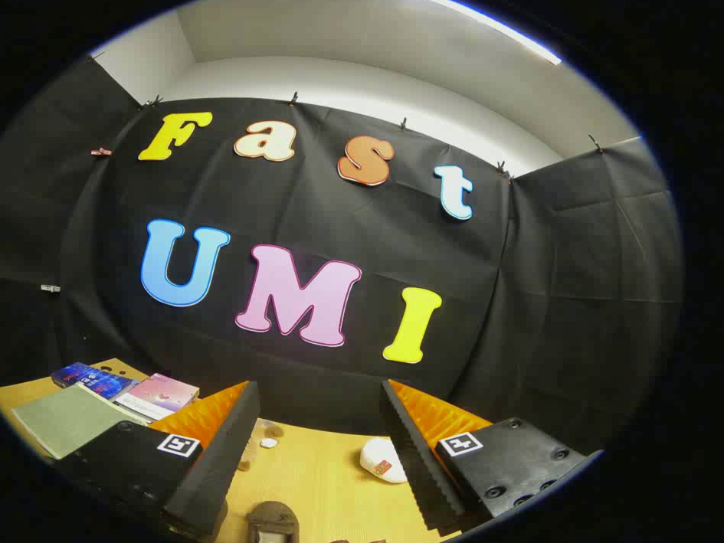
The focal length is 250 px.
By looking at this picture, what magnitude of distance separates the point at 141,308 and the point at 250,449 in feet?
2.277

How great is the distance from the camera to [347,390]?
75.0 centimetres

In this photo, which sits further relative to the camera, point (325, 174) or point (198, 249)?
point (325, 174)

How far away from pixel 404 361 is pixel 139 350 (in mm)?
1000

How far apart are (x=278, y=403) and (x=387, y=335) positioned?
0.456 metres

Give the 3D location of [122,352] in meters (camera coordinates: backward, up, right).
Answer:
(-0.614, -0.377, -0.959)

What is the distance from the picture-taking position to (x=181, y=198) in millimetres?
720

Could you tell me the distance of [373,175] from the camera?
870mm

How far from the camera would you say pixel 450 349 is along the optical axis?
850mm

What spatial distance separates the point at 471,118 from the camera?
1.048 metres

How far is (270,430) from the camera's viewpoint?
0.479 metres

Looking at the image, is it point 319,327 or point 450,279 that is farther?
point 450,279

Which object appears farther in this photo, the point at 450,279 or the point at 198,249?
the point at 450,279

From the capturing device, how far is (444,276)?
875 millimetres

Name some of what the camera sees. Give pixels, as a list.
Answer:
- bench (318,479)

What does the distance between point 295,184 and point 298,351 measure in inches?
25.61

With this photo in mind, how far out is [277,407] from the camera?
69.6 centimetres

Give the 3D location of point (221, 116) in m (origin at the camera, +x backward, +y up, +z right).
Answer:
(-0.786, 0.825, -0.588)
